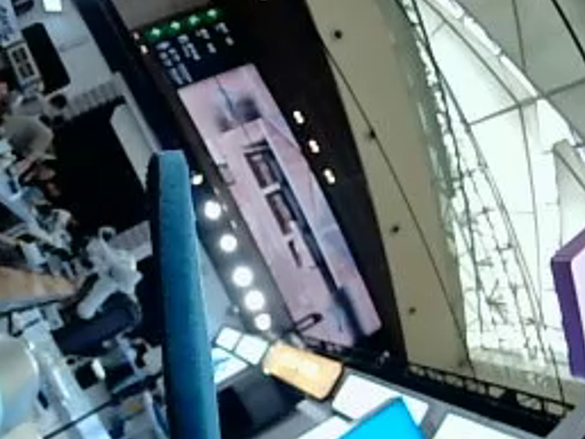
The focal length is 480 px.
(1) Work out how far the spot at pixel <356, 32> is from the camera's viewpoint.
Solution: About 5.64 m from the camera.
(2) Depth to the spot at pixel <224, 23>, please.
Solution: That's 6.49 m.
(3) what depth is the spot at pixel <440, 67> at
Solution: Approximately 5.50 m.
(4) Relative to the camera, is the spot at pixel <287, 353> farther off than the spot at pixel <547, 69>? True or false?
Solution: true
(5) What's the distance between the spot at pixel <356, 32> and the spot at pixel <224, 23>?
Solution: They're about 1.97 m apart.
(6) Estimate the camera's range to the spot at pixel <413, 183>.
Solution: I'd estimate 6.03 m.
